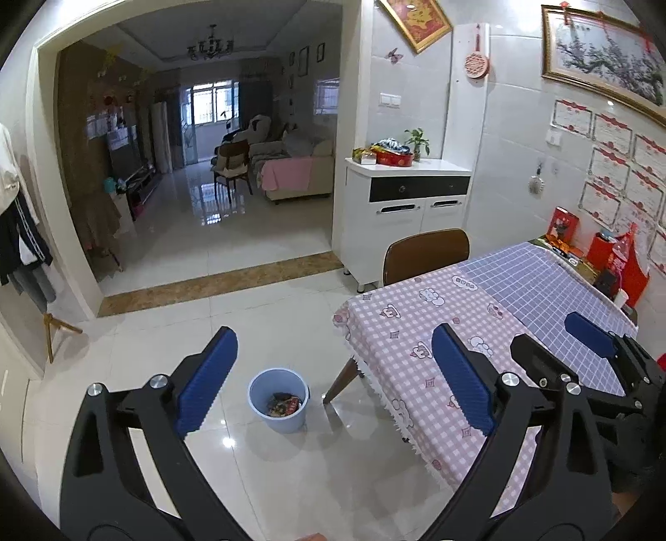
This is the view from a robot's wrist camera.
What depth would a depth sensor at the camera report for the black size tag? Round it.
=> I can't spot any black size tag.
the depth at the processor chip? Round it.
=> The camera can't see the processor chip from here.
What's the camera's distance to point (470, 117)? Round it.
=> 5 feet
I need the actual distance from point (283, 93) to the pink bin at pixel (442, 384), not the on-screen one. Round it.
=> I can't spot any pink bin.
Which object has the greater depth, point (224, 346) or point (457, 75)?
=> point (457, 75)
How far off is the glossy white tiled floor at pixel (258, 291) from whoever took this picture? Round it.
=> 6 feet
